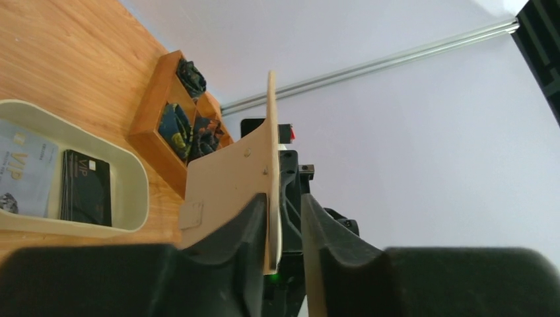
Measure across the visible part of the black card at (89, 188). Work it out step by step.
Physical size ≈ 5.5 cm
Endpoints: (61, 187), (110, 189)
Apparent size = √((110 − 61)² + (189 − 187)²) = 49 px
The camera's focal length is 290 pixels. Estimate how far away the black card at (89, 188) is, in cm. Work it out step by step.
Distance = focal length × physical size / apparent size = 290 × 5.5 / 49 = 32.6 cm
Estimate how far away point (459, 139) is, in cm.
83.0
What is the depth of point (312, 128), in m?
0.93
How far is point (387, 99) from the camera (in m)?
0.90
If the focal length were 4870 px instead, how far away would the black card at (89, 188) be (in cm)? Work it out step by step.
Distance = focal length × physical size / apparent size = 4870 × 5.5 / 49 = 546.6 cm
